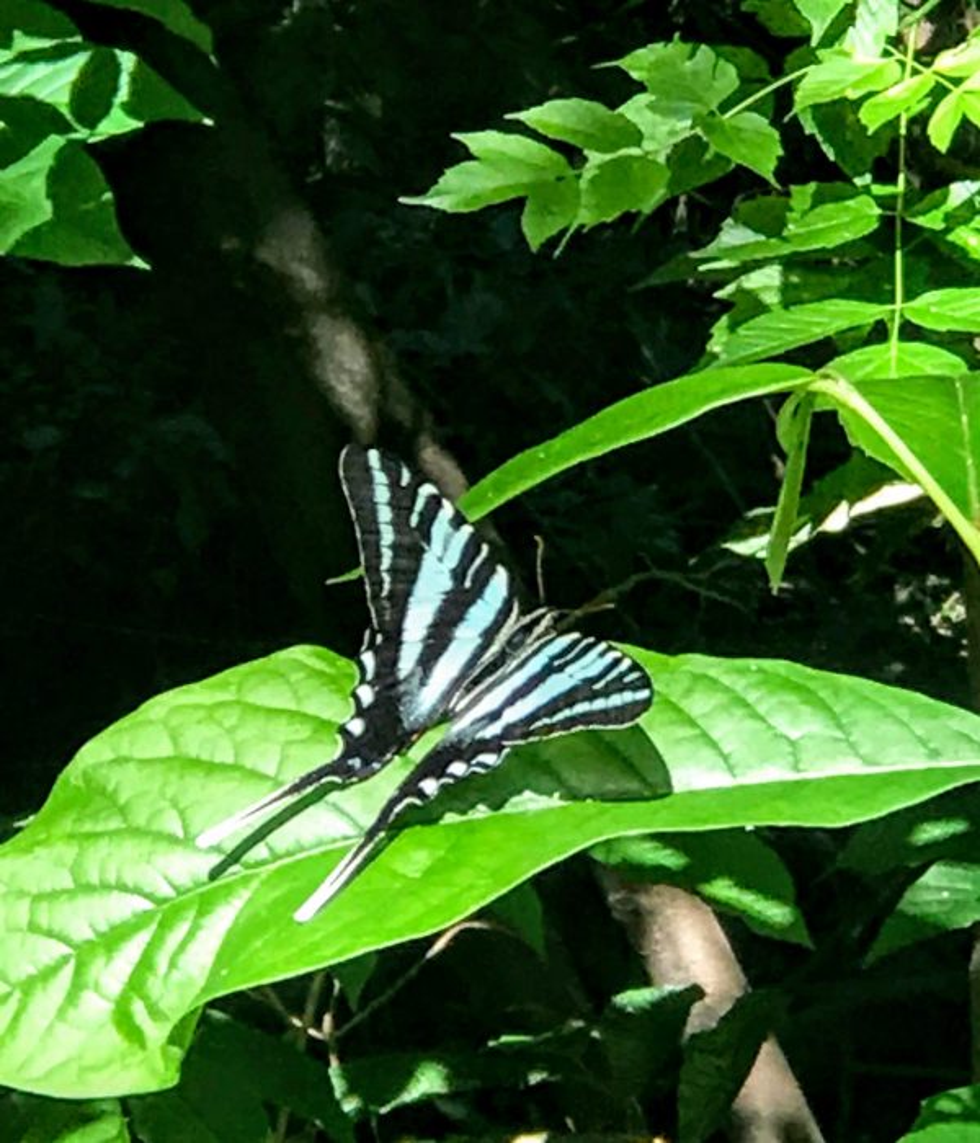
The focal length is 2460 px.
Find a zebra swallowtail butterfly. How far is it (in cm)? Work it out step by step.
Location: (446, 658)
Edge pixels: (312, 916), (469, 524)
Apparent size = sqrt((469 - 312)^2 + (916 - 524)^2) = 422 px
Real size: about 6.1 cm
Distance from the camera = focal length * real size / apparent size = 2460 * 6.1 / 422 = 35.6 cm
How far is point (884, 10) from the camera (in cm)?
40.4
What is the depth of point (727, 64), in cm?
43.9
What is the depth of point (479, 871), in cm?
29.7
